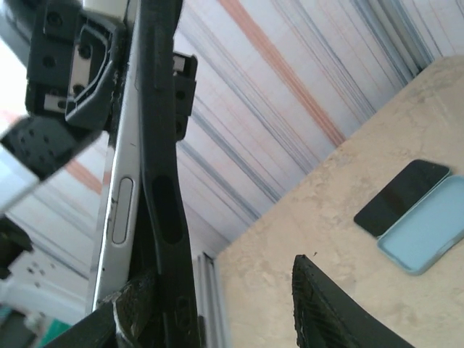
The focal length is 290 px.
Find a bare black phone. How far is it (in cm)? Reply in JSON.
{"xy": [421, 175], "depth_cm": 43.4}
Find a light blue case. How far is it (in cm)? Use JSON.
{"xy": [425, 232], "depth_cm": 37.1}
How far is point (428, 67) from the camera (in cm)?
65.3
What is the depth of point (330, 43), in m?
0.671
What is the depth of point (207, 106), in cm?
68.1
